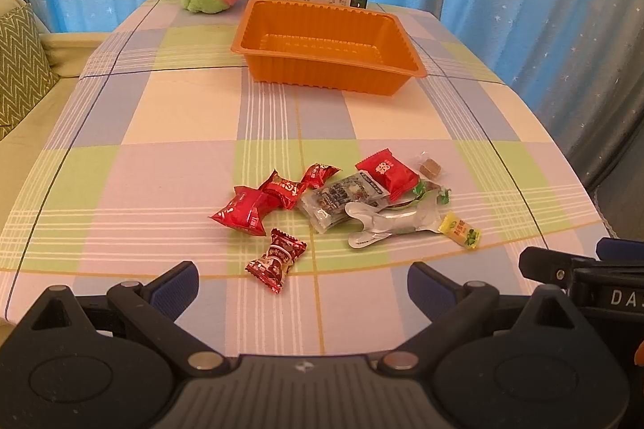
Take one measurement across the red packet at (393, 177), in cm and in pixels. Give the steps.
Real size ≈ 5.7 cm
Opposite edges: (371, 155), (407, 191)
Size in the image = √((407 − 371)² + (191 − 155)²) = 51 px
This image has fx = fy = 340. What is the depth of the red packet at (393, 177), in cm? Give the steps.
Depth = focal length × real size / size in the image = 340 × 5.7 / 51 = 38.0 cm
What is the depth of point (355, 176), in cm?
34.0
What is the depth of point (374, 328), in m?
0.255
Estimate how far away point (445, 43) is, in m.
0.674
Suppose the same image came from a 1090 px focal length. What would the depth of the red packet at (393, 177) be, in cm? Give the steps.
Depth = focal length × real size / size in the image = 1090 × 5.7 / 51 = 121.8 cm
